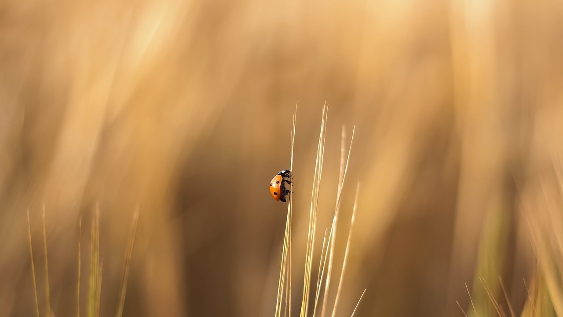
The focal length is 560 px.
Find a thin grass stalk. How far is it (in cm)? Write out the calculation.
Position in the image: (313, 215)
Opposite edges: (303, 315), (325, 107)
Apparent size = sqrt((325 - 303)^2 + (315 - 107)^2) = 209 px
Physical size ≈ 4.6 cm
Depth = focal length * physical size / apparent size = 560 * 4.6 / 209 = 12.3 cm
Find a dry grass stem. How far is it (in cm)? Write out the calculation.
Position in the image: (46, 265)
Opposite edges: (42, 205), (48, 315)
Apparent size = sqrt((48 - 42)^2 + (315 - 205)^2) = 110 px
Physical size ≈ 2.3 cm
Depth = focal length * physical size / apparent size = 560 * 2.3 / 110 = 11.7 cm
